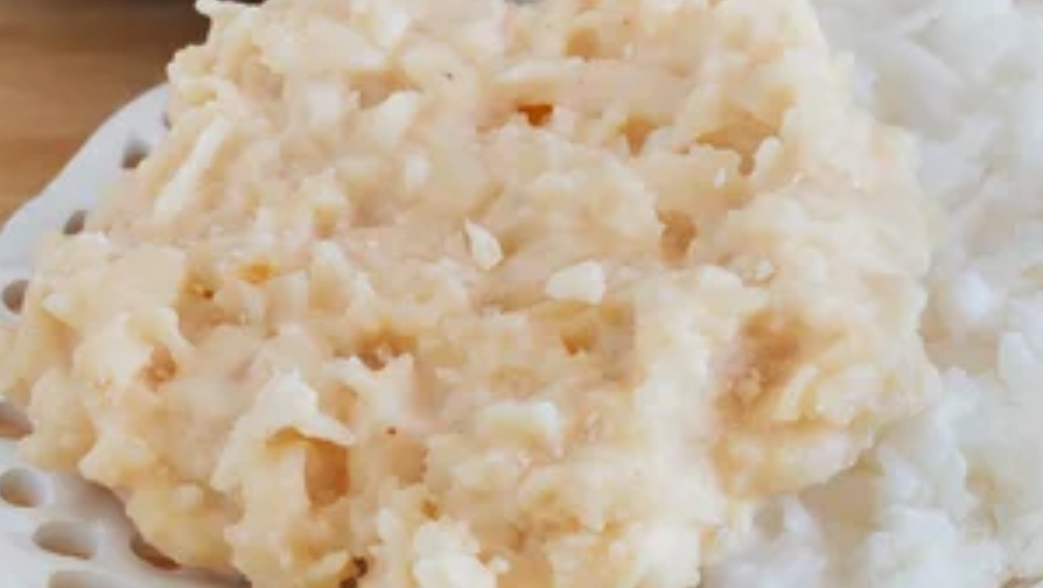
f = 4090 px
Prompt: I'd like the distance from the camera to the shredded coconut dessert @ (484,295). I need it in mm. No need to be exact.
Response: 430

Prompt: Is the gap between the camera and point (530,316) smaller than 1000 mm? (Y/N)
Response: Y

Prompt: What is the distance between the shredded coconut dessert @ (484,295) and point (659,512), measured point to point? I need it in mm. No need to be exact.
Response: 35

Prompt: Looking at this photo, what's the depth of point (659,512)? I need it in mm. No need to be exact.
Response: 411

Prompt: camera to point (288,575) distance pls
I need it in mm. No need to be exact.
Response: 415

